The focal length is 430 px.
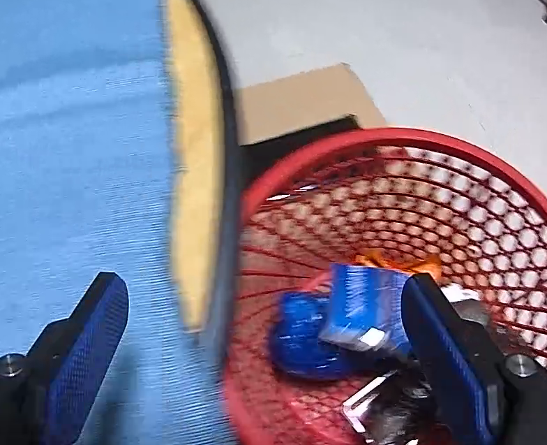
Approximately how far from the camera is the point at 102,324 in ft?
0.33

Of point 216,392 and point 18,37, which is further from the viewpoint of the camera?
point 18,37

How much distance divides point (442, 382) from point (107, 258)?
14.4 centimetres

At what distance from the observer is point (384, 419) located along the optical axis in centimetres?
24.8

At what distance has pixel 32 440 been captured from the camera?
2.35 inches

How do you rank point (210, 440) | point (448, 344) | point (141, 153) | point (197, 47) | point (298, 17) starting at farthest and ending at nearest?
point (298, 17) > point (197, 47) > point (141, 153) > point (210, 440) > point (448, 344)

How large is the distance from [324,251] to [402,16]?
1201 mm

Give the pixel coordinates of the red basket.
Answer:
(318, 432)

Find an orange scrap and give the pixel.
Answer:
(402, 263)

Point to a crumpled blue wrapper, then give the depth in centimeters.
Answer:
(304, 336), 26.7 centimeters

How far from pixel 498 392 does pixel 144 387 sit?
4.96 inches

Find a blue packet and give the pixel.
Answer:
[360, 304]

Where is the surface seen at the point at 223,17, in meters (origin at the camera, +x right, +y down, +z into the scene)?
(-0.154, -0.631, 1.220)

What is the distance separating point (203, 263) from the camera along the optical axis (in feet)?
0.58

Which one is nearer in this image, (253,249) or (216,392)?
(216,392)

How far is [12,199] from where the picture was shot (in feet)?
0.63

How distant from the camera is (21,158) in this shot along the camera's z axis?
20.5 cm

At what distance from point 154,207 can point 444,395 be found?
0.481 ft

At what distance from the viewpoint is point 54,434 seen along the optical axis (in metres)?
0.07

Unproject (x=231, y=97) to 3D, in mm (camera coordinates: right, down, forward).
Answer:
(-23, -67, 226)

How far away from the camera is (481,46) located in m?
1.16
